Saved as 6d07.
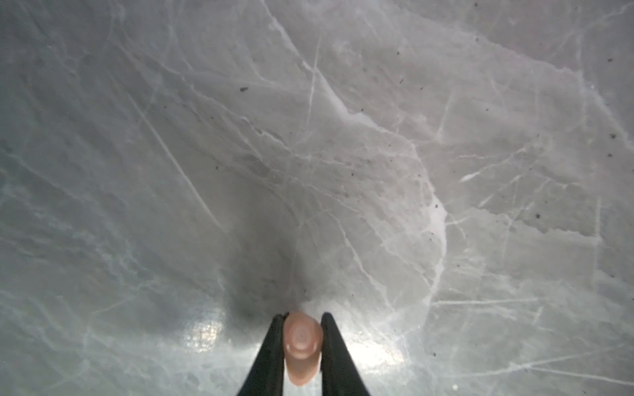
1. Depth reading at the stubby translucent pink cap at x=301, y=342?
8.1 centimetres
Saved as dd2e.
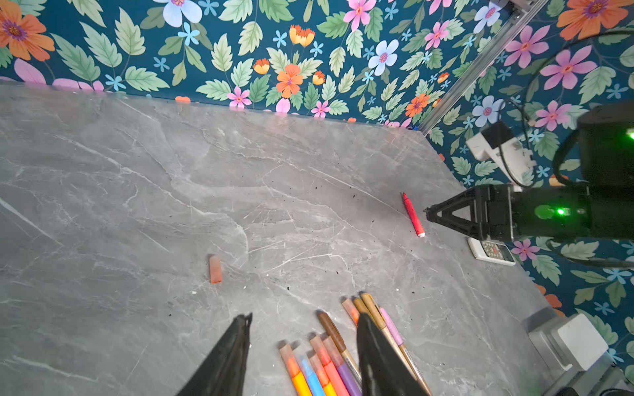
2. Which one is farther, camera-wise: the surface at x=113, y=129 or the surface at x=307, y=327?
The surface at x=113, y=129
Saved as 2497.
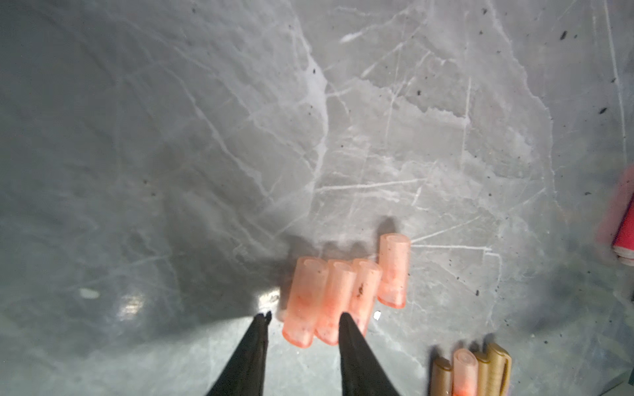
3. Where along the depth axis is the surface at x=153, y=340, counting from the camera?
9.0 centimetres
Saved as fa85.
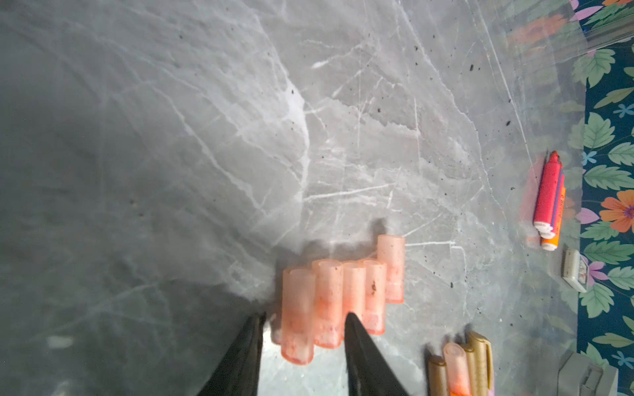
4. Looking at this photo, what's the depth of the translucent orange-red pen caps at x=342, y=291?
10.9 centimetres
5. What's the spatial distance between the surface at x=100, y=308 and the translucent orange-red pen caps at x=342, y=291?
9.3 centimetres
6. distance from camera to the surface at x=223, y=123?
9.0 centimetres
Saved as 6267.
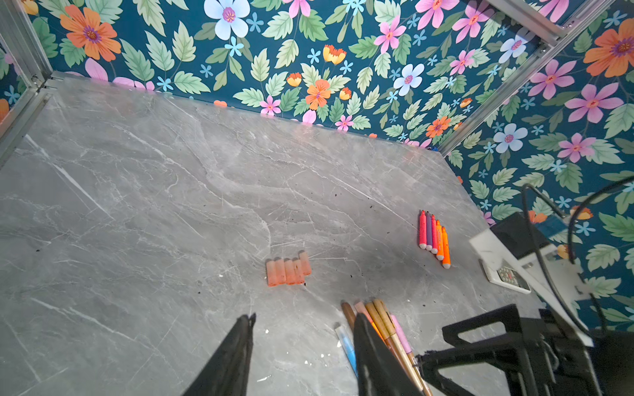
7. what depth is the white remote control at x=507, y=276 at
57.8 centimetres
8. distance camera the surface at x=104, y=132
40.1 centimetres
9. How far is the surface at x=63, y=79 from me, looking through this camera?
43.5 centimetres
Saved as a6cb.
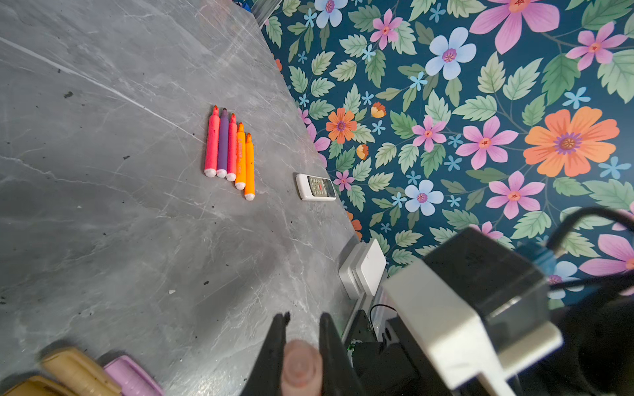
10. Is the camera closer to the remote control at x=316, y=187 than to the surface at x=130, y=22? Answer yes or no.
No
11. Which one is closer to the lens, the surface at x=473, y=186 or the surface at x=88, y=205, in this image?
The surface at x=88, y=205
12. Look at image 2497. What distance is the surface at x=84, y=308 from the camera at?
8.0 centimetres
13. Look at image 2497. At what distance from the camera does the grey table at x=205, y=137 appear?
8.5 centimetres
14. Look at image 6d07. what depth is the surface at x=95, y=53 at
9.3 centimetres
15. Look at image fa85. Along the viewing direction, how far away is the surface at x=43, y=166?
6.4 centimetres
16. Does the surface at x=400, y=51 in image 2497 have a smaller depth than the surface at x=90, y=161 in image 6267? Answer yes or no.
Yes
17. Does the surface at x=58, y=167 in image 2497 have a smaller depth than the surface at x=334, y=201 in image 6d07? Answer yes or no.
Yes
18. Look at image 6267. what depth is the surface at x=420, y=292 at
46.1 centimetres
